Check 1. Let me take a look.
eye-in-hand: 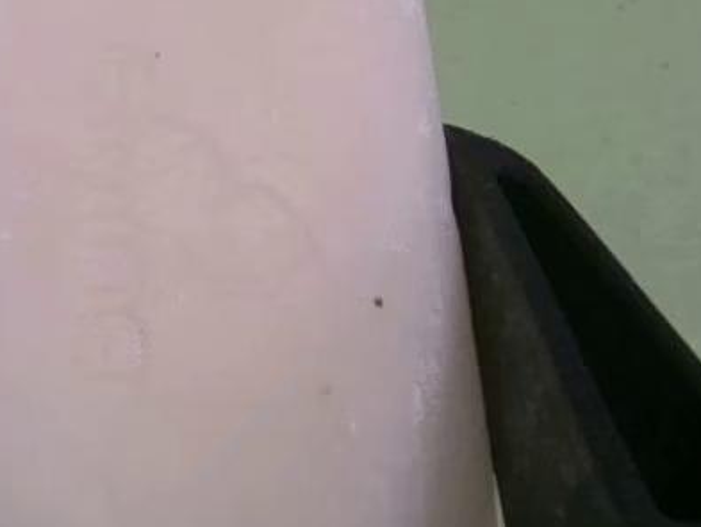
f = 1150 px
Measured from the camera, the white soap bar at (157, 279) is 10.5 cm away.
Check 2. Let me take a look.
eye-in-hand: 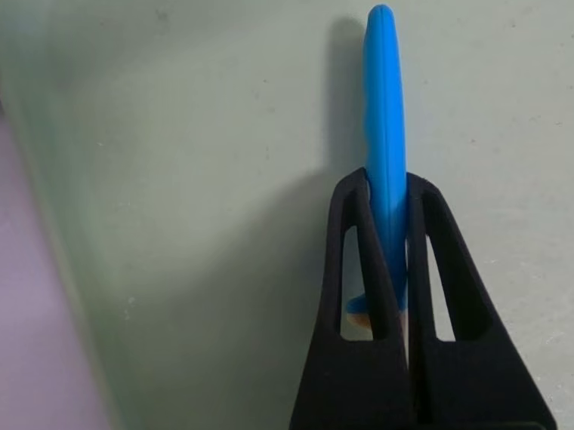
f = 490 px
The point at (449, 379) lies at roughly 7.1 cm from the camera.
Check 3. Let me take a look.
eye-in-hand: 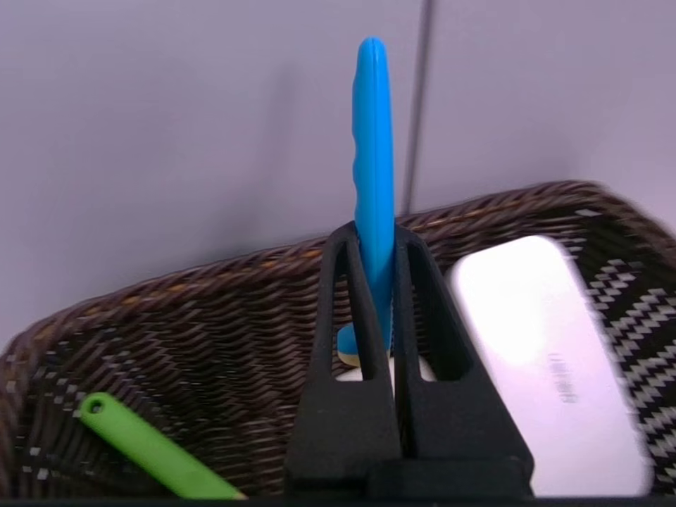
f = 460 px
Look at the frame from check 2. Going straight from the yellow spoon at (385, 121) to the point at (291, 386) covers 7.2 cm.
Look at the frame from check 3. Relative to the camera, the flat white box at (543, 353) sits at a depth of 20.8 cm.
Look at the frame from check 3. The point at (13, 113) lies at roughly 14.9 cm from the camera.
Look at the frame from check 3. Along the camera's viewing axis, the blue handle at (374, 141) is 11.3 cm out.
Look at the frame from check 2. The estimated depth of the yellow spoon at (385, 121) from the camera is 11.2 cm.
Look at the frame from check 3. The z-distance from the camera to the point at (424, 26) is 16.2 cm.
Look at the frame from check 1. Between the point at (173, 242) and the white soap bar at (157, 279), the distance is 0.4 cm.
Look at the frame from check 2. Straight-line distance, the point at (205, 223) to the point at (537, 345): 9.9 cm.
